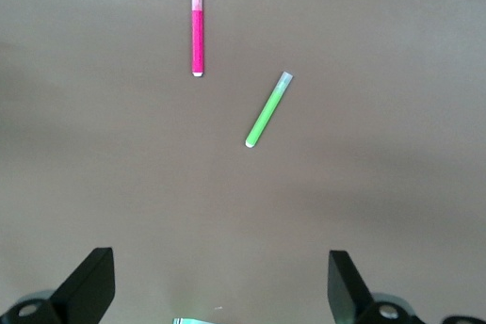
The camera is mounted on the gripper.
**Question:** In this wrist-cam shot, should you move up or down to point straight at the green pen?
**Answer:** Looks like up.

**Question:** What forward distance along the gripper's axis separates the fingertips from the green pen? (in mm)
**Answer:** Estimated 417mm.

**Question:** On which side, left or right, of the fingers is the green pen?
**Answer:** Should be right.

